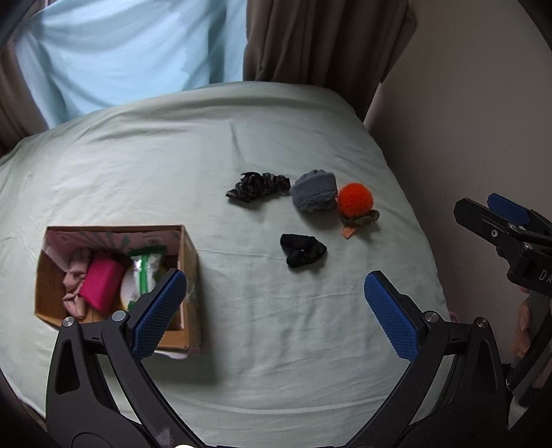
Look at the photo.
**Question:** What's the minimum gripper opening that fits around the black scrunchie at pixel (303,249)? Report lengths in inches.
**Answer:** 2.4 inches.

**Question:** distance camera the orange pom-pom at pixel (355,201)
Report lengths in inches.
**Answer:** 14.5 inches.

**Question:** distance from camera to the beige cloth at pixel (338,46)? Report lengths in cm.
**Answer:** 58.2 centimeters.

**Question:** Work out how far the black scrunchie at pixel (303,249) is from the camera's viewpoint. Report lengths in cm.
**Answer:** 34.1 centimeters.

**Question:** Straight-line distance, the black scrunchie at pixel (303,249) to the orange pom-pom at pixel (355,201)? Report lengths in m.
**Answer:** 0.131 meters.

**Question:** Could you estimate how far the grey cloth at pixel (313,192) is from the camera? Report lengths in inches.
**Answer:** 14.2 inches.

